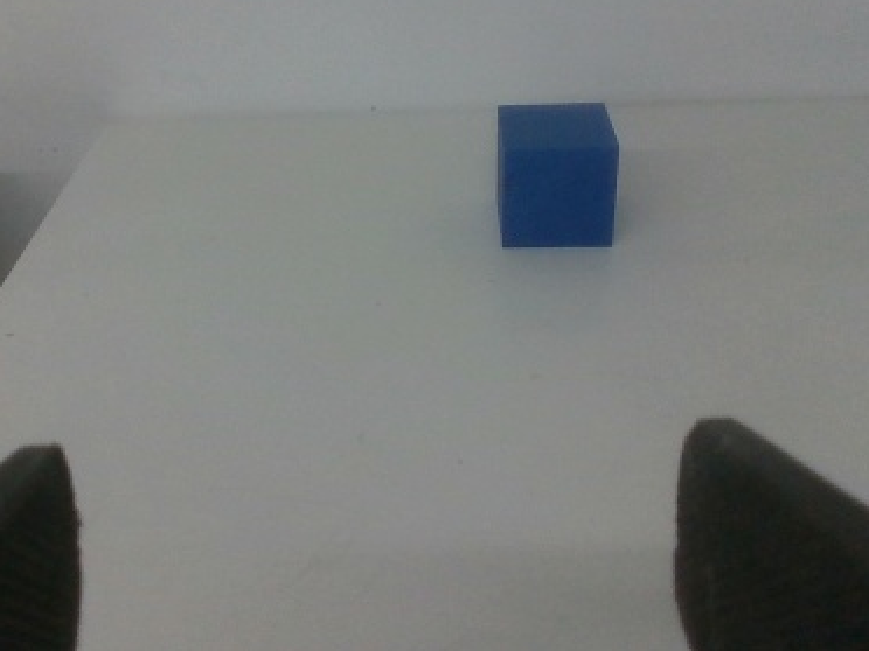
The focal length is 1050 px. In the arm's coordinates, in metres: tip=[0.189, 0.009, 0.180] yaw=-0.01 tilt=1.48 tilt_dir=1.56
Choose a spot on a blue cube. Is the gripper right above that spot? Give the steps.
Blue cube: at (557, 173)
Going straight down, the gripper lands: below the picture
Error right in the picture: about 0.083 m
Error up in the picture: about 0.325 m
Picture right, in the arm's axes = (cos(yaw), sin(yaw)) = (cos(-0.01), sin(-0.01)) = (1.000, -0.010)
Picture up, in the arm's axes = (-sin(yaw), cos(yaw)) = (0.010, 1.000)
Move = error right * picture right + error up * picture up = 0.083 * (1.000, -0.010) + 0.325 * (0.010, 1.000) = (0.086, 0.324) m
New position = tip + move = (0.189, 0.009) + (0.086, 0.324) = (0.275, 0.333) m
Length of the move = sqrt(0.086^2 + 0.324^2) = 0.335 m
Lined up (within 0.02 m)? 0.335 >= 0.02, so no
